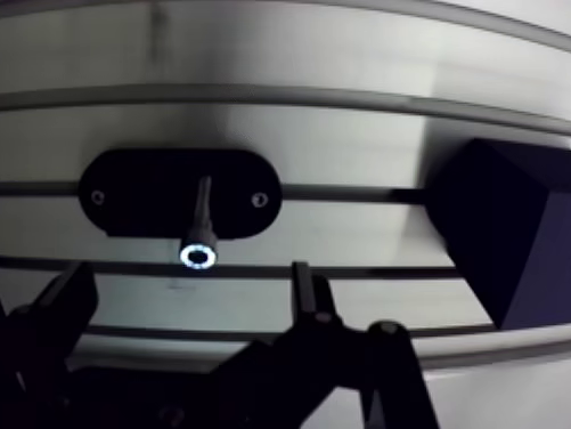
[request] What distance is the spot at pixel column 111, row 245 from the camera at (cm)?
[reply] 23.1 centimetres.
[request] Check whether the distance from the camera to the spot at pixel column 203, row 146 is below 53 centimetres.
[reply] Yes.
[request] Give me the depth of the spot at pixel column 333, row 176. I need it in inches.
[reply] 8.8 inches.
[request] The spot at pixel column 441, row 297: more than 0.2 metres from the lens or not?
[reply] Yes.
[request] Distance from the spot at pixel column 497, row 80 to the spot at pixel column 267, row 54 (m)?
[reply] 0.121 metres.
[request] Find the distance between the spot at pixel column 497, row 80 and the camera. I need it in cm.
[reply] 20.5 centimetres.
